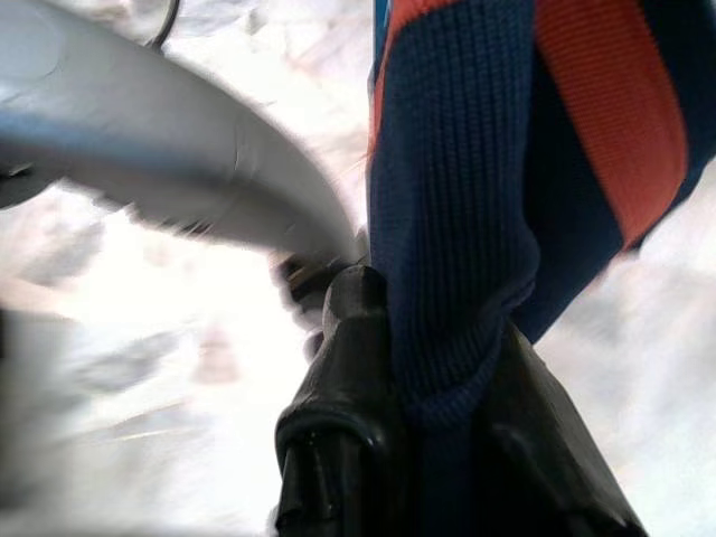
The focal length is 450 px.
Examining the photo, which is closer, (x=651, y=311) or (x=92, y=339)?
(x=651, y=311)

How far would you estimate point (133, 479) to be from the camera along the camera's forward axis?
0.78 metres

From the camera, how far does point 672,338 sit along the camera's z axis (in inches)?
25.19

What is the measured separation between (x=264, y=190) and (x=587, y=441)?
0.810ft

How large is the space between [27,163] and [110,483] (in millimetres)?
783

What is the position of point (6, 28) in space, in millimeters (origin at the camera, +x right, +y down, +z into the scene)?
(-147, -99, 187)

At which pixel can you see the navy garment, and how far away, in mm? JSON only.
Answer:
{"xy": [459, 214], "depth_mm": 57}

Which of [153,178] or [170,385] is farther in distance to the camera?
[170,385]

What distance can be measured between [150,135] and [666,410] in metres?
0.70

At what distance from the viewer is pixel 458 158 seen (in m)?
0.06

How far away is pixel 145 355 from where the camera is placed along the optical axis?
33.70 inches

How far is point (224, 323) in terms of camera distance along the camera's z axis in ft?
2.79

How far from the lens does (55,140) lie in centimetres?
20.1

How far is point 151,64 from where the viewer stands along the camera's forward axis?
0.23 metres

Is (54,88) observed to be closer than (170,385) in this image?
Yes

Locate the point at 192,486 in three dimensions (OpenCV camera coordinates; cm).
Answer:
(-28.1, 37.7, 76.1)

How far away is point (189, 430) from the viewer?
2.599 feet

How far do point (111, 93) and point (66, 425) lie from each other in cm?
84.9
